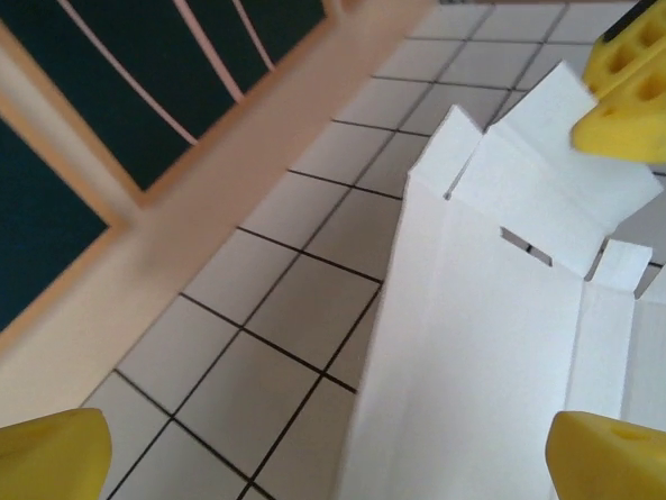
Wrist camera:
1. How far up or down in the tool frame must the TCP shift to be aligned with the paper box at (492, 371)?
down 5.4 cm
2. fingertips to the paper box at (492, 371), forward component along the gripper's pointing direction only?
~8.7 cm
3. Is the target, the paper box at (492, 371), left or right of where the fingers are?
right
